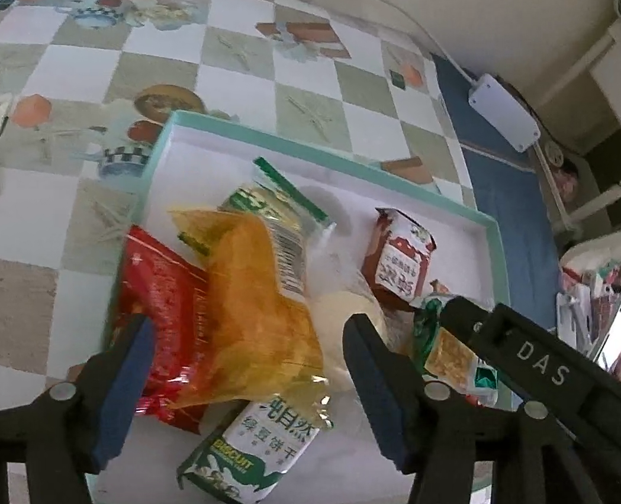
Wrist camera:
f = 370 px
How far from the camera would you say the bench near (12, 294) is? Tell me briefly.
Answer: Around 15.0cm.
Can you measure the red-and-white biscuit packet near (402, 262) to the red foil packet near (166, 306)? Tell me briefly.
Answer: 15.7cm
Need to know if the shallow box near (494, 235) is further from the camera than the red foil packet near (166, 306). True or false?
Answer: True.
